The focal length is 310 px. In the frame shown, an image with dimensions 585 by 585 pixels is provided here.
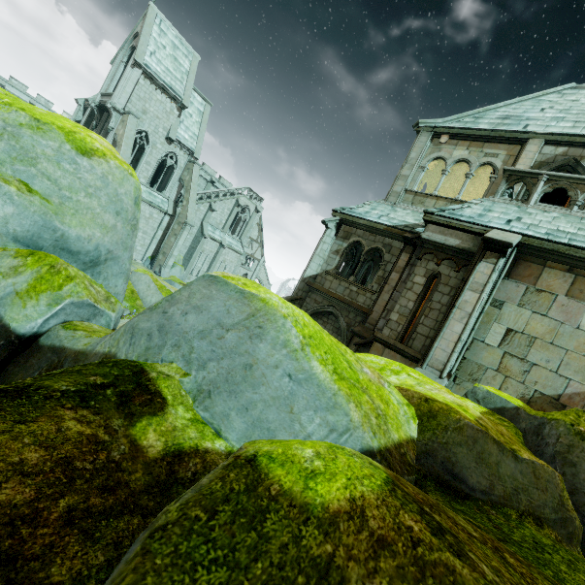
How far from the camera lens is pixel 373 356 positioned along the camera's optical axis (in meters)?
4.81

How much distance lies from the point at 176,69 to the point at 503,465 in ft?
119

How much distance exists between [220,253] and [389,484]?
128 feet

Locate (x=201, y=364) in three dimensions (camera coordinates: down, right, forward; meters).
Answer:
(0.50, -0.63, 2.15)

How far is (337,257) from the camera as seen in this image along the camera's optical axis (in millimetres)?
14309

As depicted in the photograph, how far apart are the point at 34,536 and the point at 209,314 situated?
1493mm

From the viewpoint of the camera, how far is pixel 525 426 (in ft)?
15.2

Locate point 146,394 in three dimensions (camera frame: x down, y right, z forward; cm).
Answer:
(60, -86, 181)

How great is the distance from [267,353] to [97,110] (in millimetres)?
35490

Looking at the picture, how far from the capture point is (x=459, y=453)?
2952 mm

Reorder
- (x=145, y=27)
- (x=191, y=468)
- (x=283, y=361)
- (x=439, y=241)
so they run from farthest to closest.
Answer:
(x=145, y=27)
(x=439, y=241)
(x=283, y=361)
(x=191, y=468)

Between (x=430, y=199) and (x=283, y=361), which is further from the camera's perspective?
(x=430, y=199)

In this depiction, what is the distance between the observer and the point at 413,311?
9.85 m

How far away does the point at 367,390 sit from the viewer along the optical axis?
2.30 meters

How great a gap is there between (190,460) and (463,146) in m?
16.2

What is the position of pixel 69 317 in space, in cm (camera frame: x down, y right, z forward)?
(24, -214, 295)

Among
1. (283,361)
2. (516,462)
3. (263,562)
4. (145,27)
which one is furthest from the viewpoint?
(145,27)

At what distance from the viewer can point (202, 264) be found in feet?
124

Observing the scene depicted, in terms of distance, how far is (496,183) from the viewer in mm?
12548

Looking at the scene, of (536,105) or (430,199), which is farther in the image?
(536,105)

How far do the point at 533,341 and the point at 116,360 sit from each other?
9.55m

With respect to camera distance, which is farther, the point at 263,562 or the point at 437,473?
the point at 437,473

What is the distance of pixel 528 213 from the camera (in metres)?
9.29
